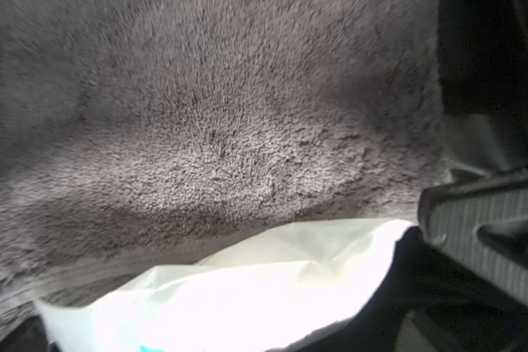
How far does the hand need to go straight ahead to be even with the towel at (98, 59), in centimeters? 10.7 centimeters ahead.
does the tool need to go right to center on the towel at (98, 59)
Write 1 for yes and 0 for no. 0
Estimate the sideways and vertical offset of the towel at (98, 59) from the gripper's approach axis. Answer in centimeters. The gripper should go 5.7 centimeters left and 3.9 centimeters up.
